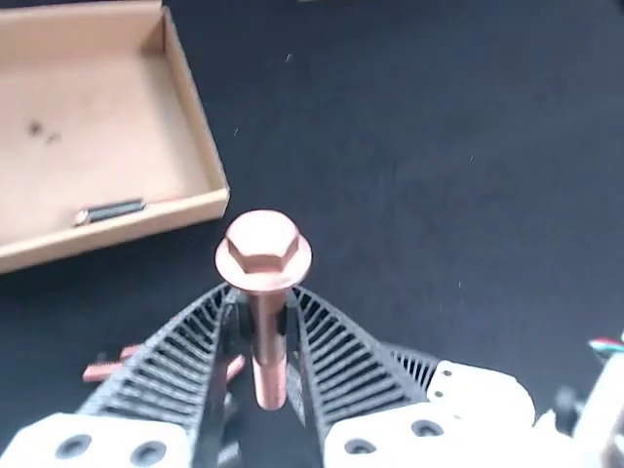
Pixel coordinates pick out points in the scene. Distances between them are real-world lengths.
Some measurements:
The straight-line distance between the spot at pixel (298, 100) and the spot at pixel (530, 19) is 31 centimetres.
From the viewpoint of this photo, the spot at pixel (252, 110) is 35 centimetres away.
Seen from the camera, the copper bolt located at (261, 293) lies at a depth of 10 centimetres.
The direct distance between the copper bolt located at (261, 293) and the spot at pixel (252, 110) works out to 27 centimetres.
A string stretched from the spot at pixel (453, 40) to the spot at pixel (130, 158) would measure 33 centimetres.
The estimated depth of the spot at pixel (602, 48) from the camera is 51 centimetres.
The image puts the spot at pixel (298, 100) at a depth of 36 centimetres.
